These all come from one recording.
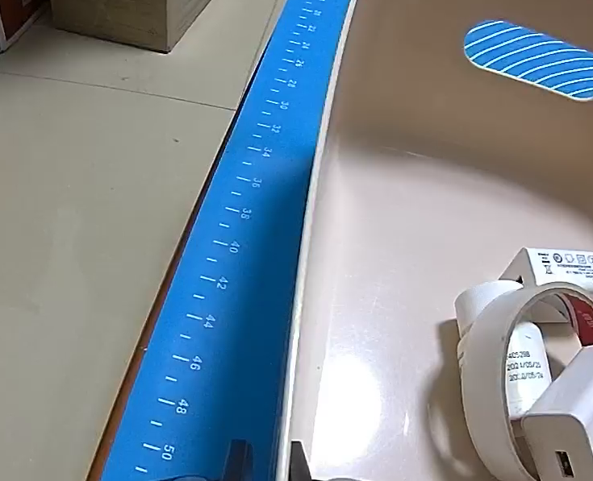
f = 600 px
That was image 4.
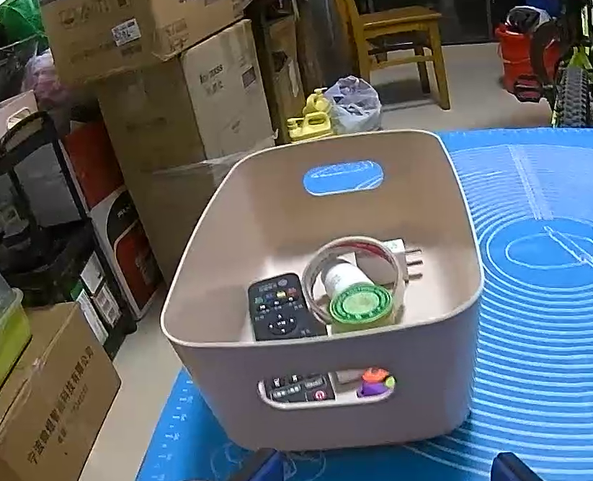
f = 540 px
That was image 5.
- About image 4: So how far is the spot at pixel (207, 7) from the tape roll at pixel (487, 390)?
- 42.0 in
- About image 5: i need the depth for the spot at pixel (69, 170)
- 45.1 in
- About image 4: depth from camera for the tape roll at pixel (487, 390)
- 8.6 in
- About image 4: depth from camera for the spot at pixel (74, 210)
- 32.1 in
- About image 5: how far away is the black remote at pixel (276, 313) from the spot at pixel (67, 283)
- 33.2 in
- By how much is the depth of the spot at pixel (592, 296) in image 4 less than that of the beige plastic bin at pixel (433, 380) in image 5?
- 2.4 in
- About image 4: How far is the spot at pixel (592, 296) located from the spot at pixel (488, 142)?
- 4.4 in
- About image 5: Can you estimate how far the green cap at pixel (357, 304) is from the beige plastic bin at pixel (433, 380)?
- 4.7 in
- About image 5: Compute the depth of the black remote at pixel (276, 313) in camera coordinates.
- 18.1 in
